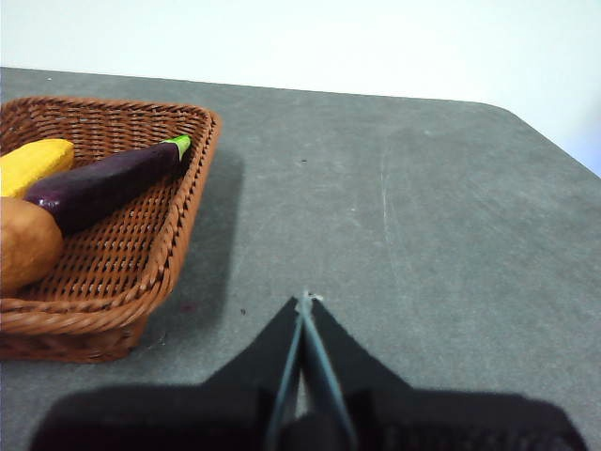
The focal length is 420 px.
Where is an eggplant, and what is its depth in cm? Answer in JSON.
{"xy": [103, 185], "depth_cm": 31.2}
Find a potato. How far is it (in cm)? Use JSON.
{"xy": [25, 242], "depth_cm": 23.4}
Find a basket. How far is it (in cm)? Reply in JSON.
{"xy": [122, 263], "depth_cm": 30.2}
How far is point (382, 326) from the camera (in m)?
0.285
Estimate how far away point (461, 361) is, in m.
0.268
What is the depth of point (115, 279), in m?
0.289
